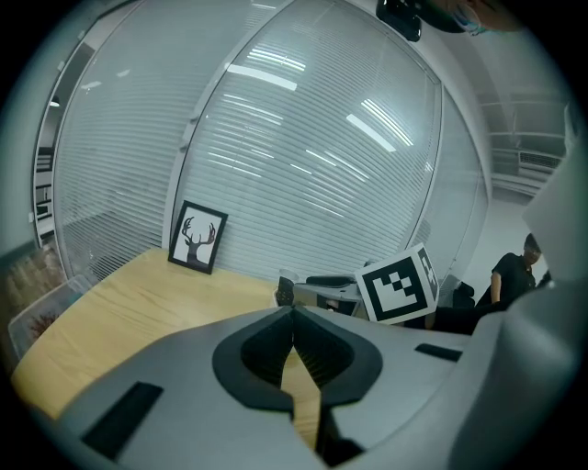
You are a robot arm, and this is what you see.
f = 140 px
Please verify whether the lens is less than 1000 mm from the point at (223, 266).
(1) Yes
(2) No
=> (1)
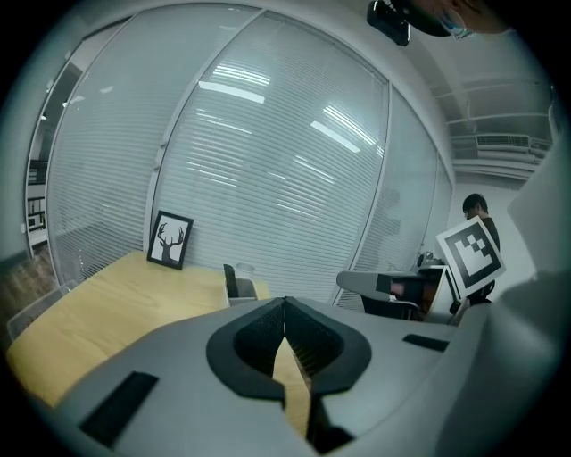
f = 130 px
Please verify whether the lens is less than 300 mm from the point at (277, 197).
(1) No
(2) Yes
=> (1)
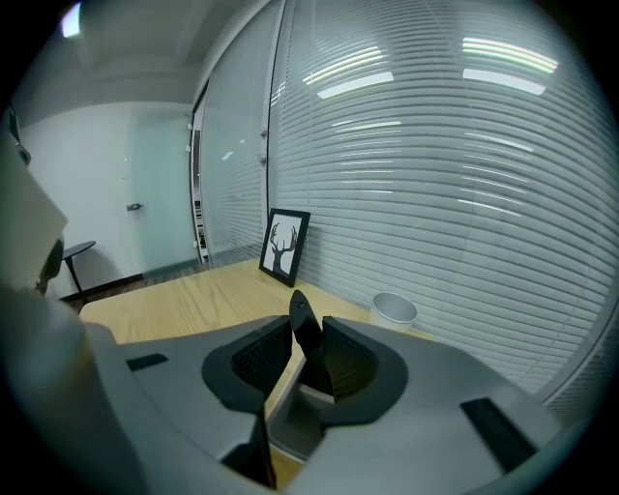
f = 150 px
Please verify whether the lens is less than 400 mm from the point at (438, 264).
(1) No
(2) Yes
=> (2)
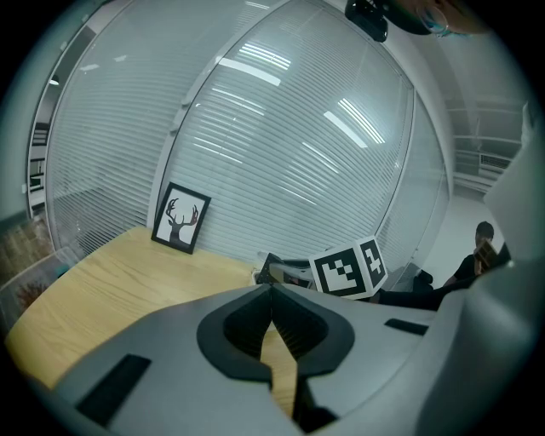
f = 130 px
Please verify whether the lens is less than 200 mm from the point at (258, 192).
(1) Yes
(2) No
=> (2)
